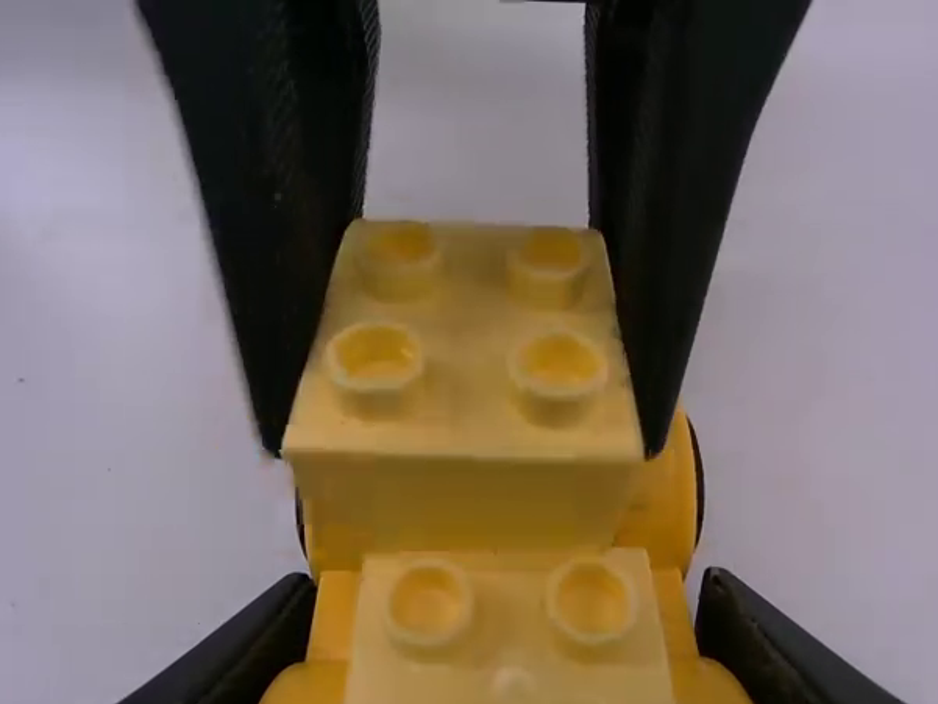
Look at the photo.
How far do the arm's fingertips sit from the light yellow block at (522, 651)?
The distance separating the light yellow block at (522, 651) from the fingertips is 3.5 centimetres.
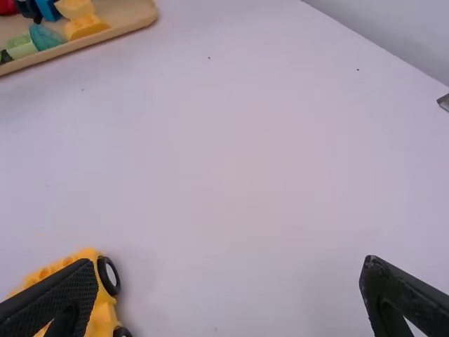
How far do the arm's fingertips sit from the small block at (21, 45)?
The distance separating the small block at (21, 45) from the fingertips is 41.4 centimetres.
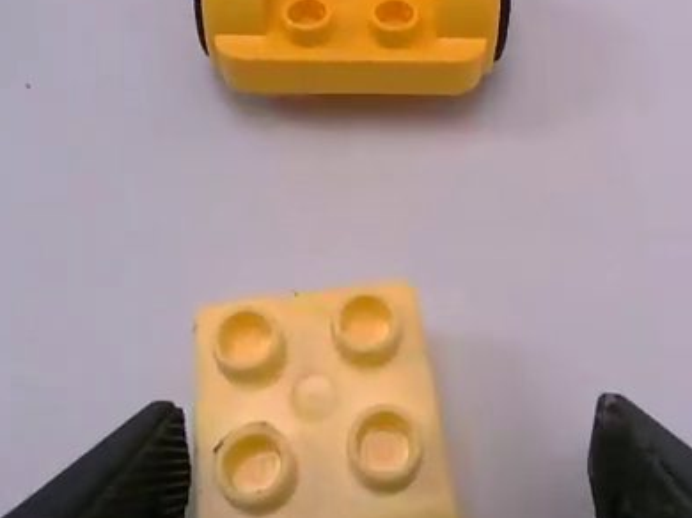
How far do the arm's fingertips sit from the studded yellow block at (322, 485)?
The distance separating the studded yellow block at (322, 485) from the fingertips is 1.3 centimetres.
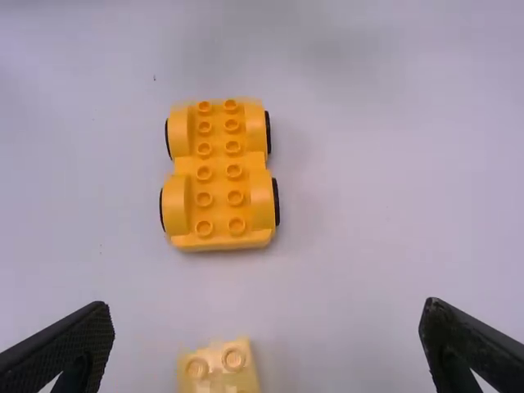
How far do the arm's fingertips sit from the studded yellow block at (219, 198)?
The distance separating the studded yellow block at (219, 198) from the fingertips is 8.6 centimetres.
